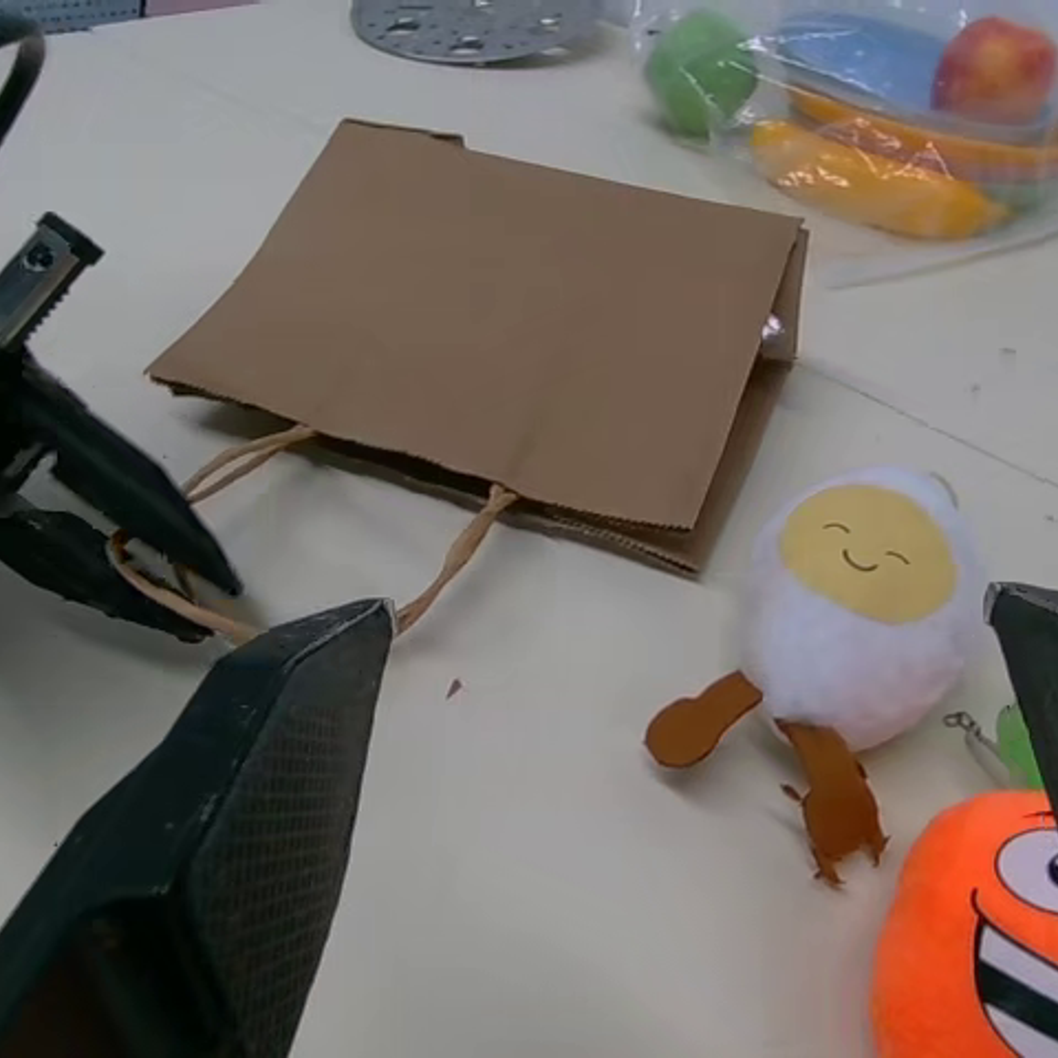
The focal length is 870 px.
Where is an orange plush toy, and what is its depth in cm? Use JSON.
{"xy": [997, 957], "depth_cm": 16.1}
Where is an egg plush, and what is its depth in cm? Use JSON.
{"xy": [865, 594], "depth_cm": 21.9}
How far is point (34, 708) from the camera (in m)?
0.232
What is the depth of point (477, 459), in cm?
28.8
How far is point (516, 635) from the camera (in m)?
0.261
